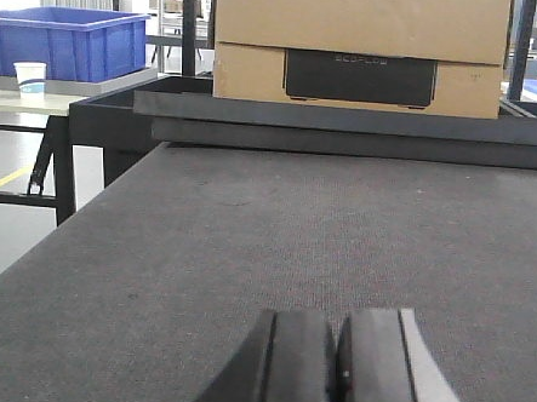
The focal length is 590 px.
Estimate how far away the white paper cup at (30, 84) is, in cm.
133.2
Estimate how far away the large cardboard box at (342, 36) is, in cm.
90.7
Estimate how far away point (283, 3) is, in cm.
89.8
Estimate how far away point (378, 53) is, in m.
0.912
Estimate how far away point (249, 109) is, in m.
0.902
